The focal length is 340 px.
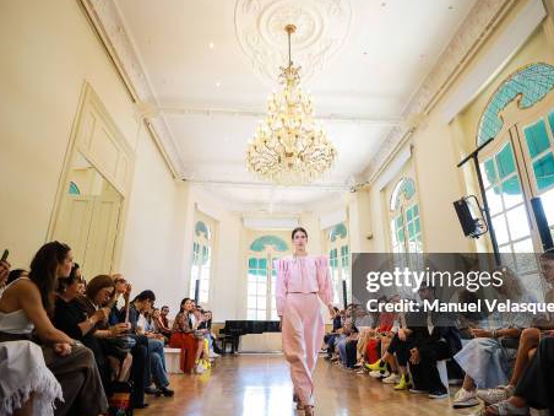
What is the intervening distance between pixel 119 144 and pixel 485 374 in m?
5.32

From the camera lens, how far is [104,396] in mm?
2010

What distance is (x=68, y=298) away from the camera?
2387mm

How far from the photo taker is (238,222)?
1208 cm

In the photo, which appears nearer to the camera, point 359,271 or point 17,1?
point 17,1

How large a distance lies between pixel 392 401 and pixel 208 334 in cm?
540

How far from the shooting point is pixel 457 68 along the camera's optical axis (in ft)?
16.4

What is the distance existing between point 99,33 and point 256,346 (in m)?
8.86

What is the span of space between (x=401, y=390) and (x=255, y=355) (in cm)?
645

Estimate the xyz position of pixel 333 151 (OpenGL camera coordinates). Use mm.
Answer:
(807, 796, -4838)

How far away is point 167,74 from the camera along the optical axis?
580 centimetres

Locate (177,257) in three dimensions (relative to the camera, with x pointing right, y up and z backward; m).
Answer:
(-2.44, -1.20, -8.52)

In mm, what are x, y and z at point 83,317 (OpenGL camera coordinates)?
(-1289, -729, -2338)

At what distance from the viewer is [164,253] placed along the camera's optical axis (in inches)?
315

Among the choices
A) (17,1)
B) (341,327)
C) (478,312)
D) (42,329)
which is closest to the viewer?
(42,329)

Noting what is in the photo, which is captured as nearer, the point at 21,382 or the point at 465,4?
the point at 21,382

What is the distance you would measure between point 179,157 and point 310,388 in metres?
7.19

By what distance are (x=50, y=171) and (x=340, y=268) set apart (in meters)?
8.52

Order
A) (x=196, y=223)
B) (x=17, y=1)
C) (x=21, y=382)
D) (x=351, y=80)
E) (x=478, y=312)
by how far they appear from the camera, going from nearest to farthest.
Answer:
(x=21, y=382) < (x=17, y=1) < (x=478, y=312) < (x=351, y=80) < (x=196, y=223)

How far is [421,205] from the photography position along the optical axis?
20.4 feet

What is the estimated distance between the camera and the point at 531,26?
3602 millimetres

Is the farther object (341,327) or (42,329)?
(341,327)

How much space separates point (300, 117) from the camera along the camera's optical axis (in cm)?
456
